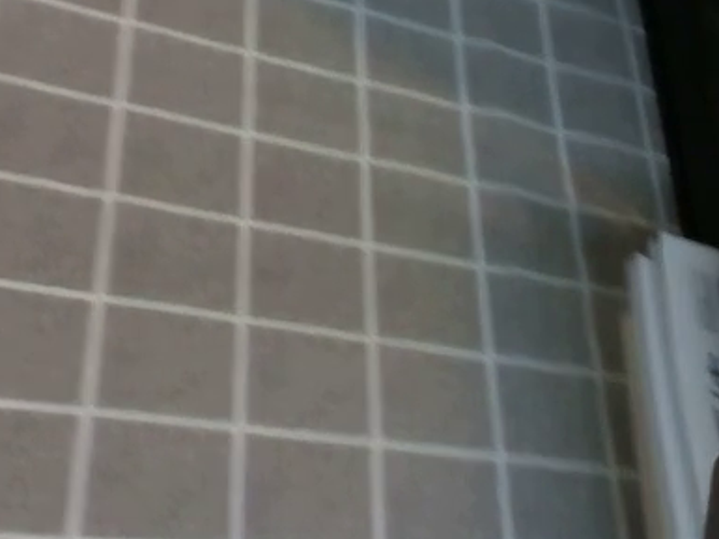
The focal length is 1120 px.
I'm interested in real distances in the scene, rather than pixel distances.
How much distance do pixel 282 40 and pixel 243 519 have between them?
0.21 m

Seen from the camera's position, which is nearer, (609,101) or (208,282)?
(208,282)

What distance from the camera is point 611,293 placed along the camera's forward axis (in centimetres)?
47.5

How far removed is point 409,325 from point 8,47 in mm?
180

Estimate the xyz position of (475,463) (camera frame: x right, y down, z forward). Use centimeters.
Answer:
(4.1, 7.0, 40.5)

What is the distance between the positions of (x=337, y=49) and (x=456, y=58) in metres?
0.06

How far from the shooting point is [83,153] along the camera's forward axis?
0.40 meters

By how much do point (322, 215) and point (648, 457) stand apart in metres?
0.15

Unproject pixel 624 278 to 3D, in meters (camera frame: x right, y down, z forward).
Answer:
(0.113, 0.004, 0.483)

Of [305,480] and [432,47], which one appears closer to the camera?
[305,480]

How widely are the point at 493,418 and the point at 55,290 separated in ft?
0.54

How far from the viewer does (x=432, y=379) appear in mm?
416

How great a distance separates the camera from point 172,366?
1.234 ft

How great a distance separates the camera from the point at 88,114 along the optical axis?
414 millimetres

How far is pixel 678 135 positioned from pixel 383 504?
0.822ft

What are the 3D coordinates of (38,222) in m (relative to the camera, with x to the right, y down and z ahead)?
(-0.109, -0.016, 0.383)

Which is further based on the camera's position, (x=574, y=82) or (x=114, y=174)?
(x=574, y=82)

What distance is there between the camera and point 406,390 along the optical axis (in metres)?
0.41

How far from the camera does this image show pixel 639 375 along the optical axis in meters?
0.43

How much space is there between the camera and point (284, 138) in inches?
17.55

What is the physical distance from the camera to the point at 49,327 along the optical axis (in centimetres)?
36.5
